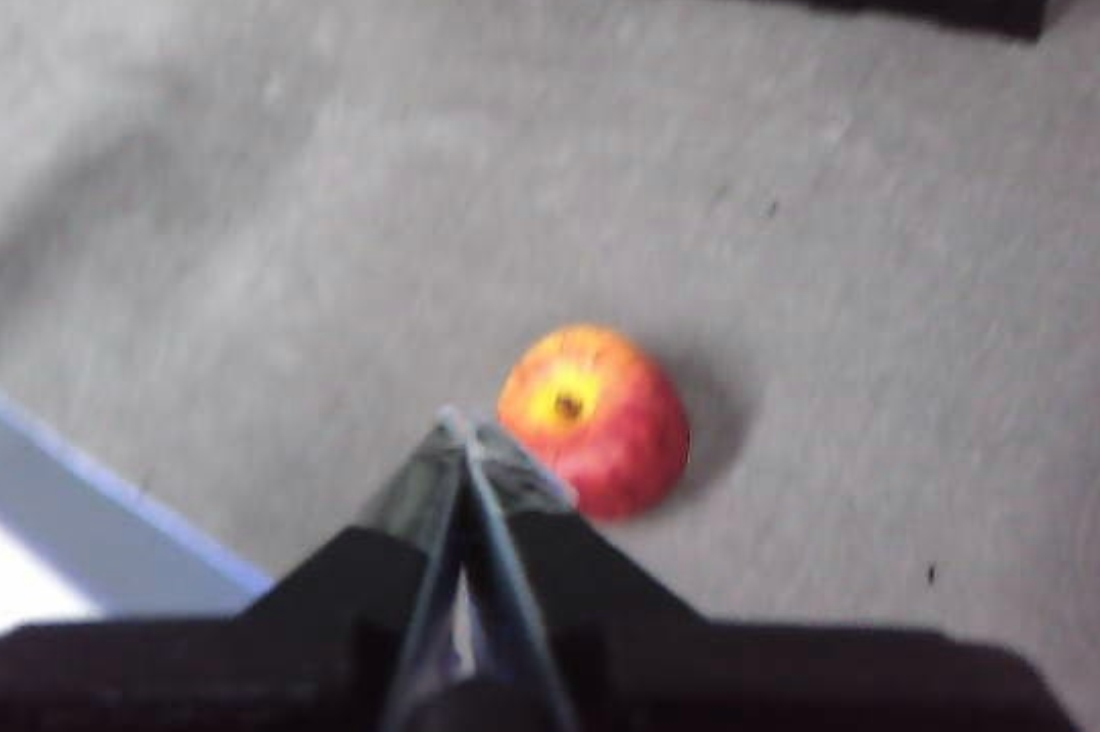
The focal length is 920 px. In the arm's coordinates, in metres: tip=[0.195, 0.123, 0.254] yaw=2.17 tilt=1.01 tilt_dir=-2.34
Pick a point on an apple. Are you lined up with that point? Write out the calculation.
Apple: pixel (592, 404)
Spot straight below the gripper: (670, 722)
Error right in the picture ≈ -0.009 m
Error up in the picture ≈ 0.093 m
Picture right, in the arm's axes = (cos(yaw), sin(yaw)) = (cos(2.17), sin(2.17)) = (-0.564, 0.826)
Picture up, in the arm's axes = (-sin(yaw), cos(yaw)) = (-0.826, -0.564)
Move = error right · picture right + error up · picture up = -0.009 · (-0.564, 0.826) + 0.093 · (-0.826, -0.564) = (-0.072, -0.060) m
Target = tip + move = (0.195, 0.123) + (-0.072, -0.060) = (0.123, 0.063) m
Distance to move = √((-0.072)² + (-0.060)²) = 0.094 m
Lined up (within 0.02 m)? 0.094 ≥ 0.02, so no
